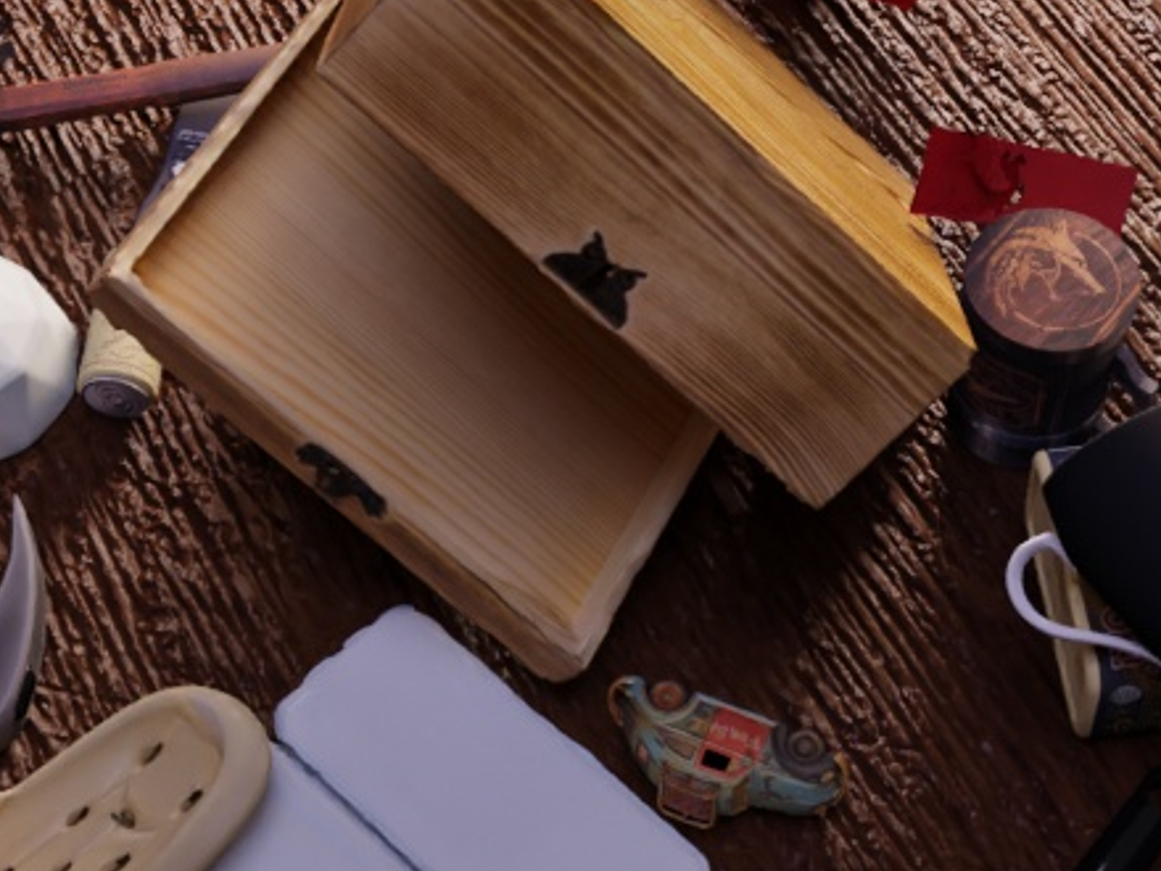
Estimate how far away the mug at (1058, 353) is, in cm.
113.2
